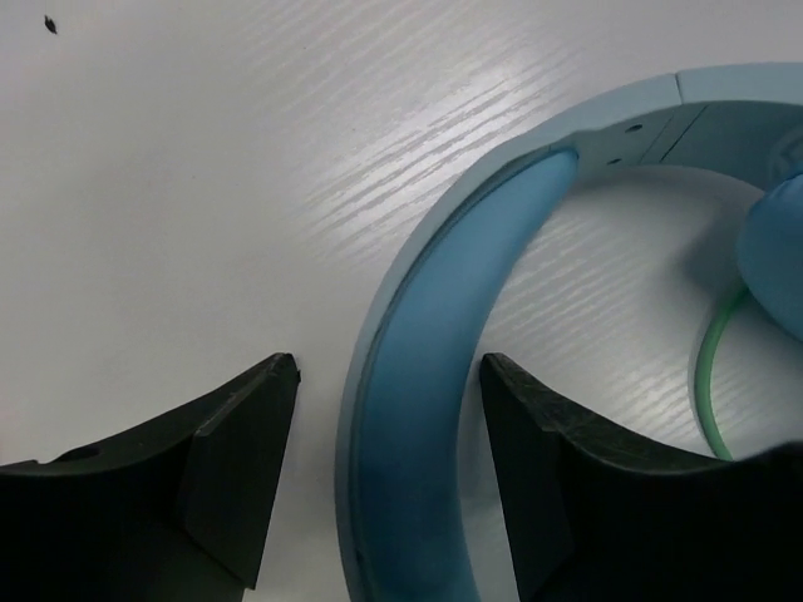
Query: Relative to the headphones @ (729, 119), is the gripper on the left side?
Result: yes
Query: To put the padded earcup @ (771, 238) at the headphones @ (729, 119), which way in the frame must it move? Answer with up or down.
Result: up
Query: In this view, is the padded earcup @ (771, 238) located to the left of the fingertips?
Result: no
